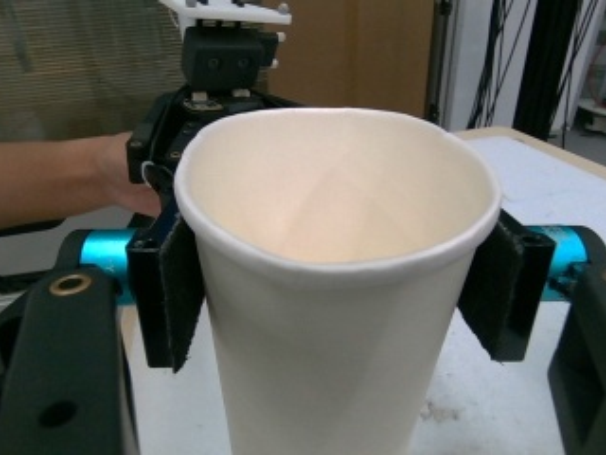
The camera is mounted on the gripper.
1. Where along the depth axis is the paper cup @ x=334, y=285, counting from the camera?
Somewhere near 6.1 cm.
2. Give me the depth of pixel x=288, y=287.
6.3 cm or so.
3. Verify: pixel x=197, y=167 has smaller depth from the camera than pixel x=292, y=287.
No.
